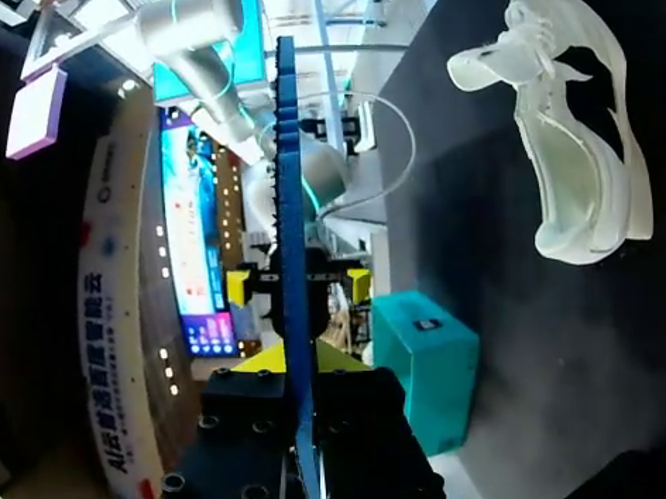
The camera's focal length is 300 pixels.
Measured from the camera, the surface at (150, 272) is 5.68 metres away.
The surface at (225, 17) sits 0.33 metres from the camera.
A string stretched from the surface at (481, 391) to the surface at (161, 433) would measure 7.20 metres.
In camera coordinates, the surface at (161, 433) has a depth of 4.96 metres.
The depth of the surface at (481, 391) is 0.47 metres.
